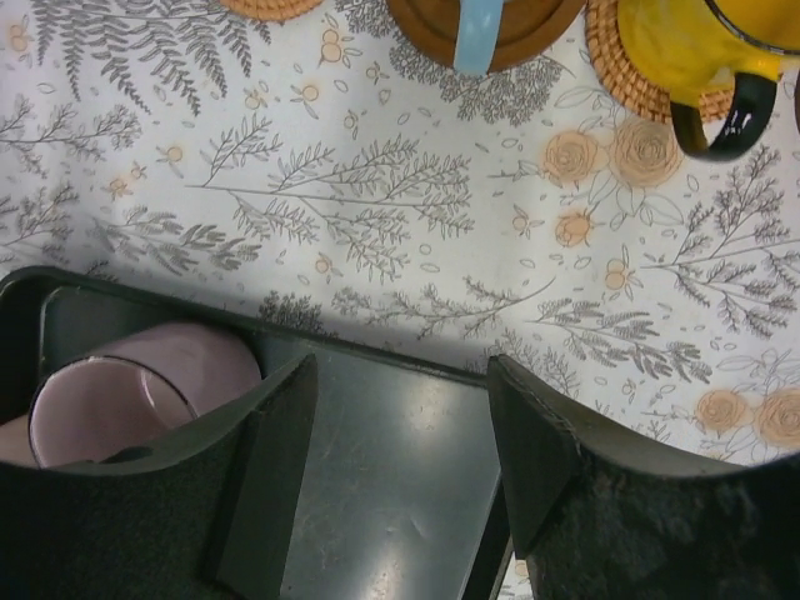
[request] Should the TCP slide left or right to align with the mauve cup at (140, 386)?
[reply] left
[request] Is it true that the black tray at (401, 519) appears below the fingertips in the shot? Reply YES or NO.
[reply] YES
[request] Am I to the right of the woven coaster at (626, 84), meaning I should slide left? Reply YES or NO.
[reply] NO
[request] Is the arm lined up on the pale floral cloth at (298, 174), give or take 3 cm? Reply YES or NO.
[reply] NO
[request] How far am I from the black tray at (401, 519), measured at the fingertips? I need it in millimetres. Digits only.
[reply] 214
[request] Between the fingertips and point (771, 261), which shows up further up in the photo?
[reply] point (771, 261)
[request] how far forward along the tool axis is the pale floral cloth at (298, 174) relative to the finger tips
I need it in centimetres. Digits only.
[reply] 15.6
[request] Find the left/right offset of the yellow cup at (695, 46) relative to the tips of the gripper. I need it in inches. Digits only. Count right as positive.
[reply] 4.5
